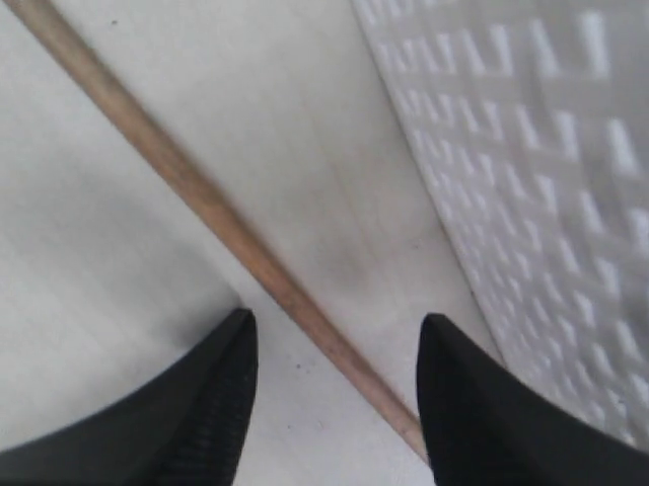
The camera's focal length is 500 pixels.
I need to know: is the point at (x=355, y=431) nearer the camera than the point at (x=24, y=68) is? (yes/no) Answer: No
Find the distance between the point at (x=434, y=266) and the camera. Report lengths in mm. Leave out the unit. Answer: 126
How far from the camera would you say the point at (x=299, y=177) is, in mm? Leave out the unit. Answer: 111
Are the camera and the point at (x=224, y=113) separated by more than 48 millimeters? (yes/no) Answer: Yes
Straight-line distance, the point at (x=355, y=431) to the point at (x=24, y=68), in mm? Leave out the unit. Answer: 116
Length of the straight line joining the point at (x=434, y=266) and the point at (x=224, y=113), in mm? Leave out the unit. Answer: 63
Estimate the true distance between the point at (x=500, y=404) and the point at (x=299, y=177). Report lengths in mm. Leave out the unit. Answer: 60
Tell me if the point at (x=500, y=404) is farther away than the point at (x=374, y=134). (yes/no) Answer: No
